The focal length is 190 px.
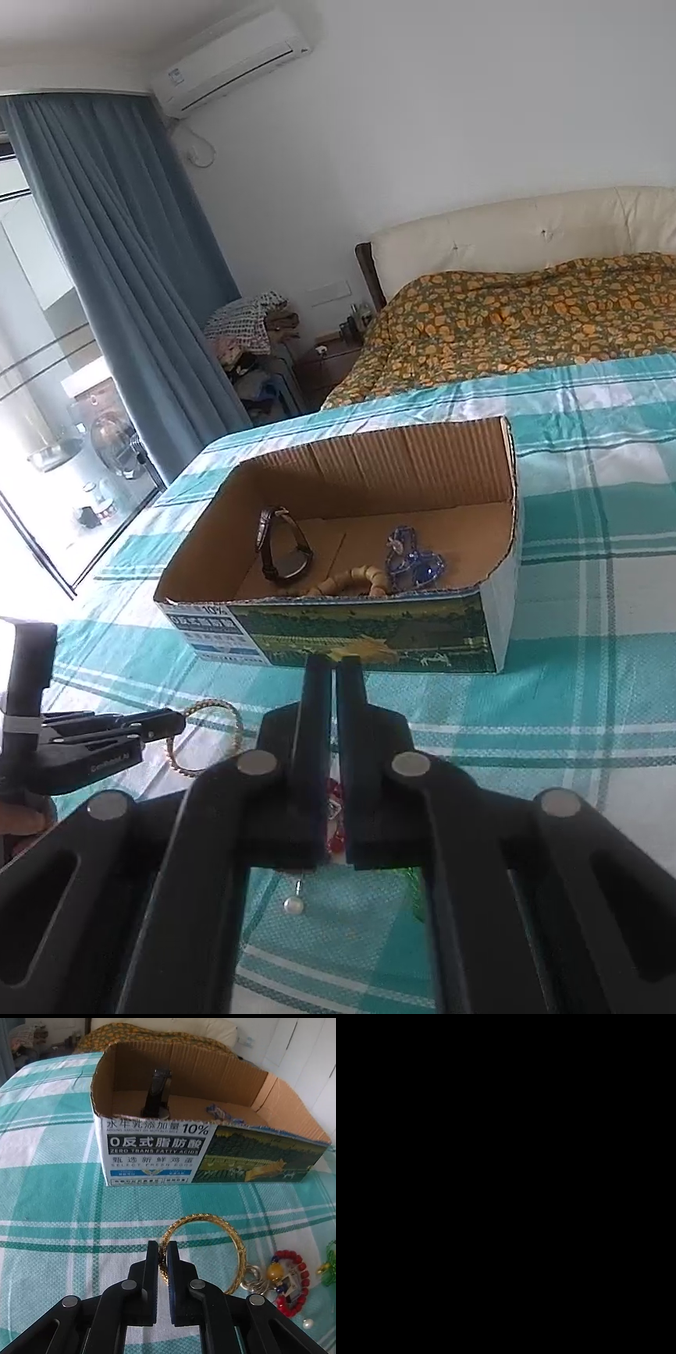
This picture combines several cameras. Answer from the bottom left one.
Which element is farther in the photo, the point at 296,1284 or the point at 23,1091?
the point at 23,1091

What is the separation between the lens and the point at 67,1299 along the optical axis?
62 mm

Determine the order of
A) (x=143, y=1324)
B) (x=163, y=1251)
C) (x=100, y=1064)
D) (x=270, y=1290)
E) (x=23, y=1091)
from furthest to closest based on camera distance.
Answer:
(x=23, y=1091) > (x=100, y=1064) > (x=270, y=1290) > (x=163, y=1251) > (x=143, y=1324)

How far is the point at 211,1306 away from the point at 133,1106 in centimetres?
27.0

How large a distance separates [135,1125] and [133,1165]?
44 mm

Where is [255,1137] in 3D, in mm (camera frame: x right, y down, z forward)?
(78, -44, 154)

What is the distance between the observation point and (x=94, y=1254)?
0.459 feet

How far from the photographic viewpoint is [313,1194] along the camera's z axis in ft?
0.782

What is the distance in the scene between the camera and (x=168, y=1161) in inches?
6.55

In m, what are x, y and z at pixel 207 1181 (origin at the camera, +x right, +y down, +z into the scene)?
(0.042, -0.005, 0.202)

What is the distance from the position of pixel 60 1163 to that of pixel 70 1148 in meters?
0.026

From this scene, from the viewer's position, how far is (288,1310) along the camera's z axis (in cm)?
12.4

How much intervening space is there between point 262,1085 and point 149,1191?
31.3 centimetres

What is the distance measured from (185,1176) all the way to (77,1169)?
0.369 feet

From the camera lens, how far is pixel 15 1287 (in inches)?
4.08

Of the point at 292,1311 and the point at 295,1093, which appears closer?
the point at 292,1311

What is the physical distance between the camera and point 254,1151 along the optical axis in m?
0.170

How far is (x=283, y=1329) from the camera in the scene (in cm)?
4.4

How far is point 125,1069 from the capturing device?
25.7 centimetres

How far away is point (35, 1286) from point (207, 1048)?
2253mm

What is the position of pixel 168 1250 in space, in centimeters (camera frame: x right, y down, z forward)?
(0.1, 3.8, 10.8)

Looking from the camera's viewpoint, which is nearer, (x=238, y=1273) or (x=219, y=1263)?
(x=238, y=1273)

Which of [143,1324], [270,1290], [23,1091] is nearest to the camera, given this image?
[143,1324]
